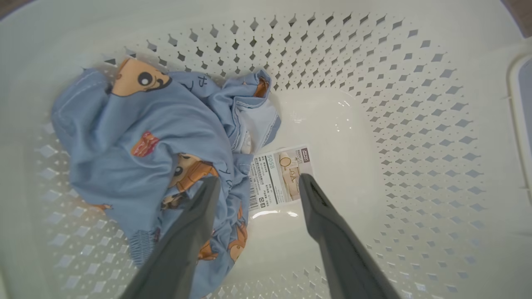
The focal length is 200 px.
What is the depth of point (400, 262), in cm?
16.6
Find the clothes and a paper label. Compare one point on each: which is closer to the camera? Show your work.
Clothes: at (137, 137), depth ≈ 12.7 cm
Paper label: at (280, 174), depth ≈ 21.0 cm
Compare the depths: 12.7 < 21.0
Closer: clothes
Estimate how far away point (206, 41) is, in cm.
12.1
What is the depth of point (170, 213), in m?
0.152
